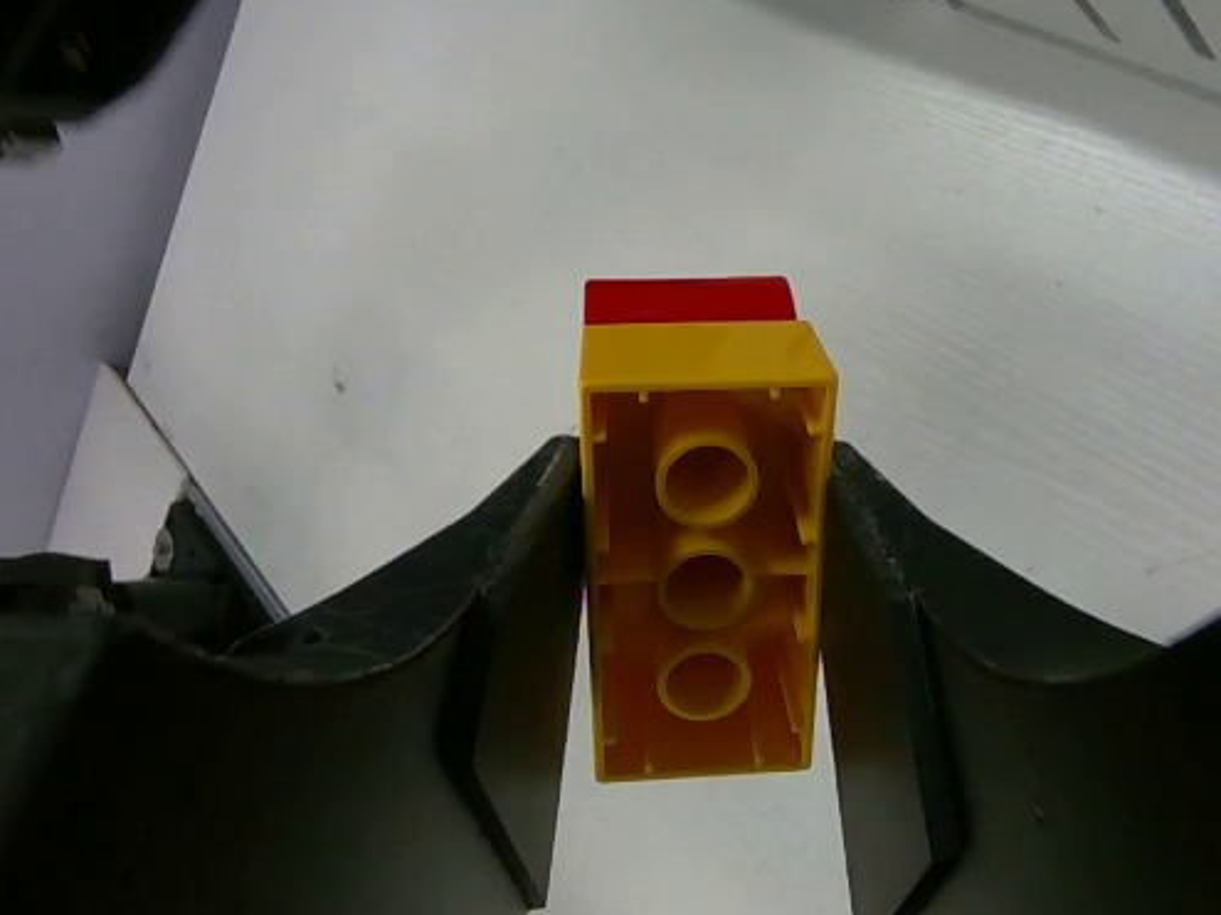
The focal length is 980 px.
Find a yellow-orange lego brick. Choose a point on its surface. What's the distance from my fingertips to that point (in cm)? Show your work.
Where the fingertips would meet: pixel (699, 460), depth ≈ 14.9 cm
Yellow-orange lego brick: pixel (704, 415), depth ≈ 12.4 cm
Forward = object depth - fingertip depth = 12.4 - 14.9 = -2.5 cm
Right of the fingertips ≈ 0.1 cm
Down from the fingertips ≈ -0.9 cm
Total distance = √(forward² + right² + down²) = √((-2.5)² + 0.1² + (-0.9)²) = 2.7 cm
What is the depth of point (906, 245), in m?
0.346
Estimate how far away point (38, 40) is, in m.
0.173
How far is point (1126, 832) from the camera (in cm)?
4.3
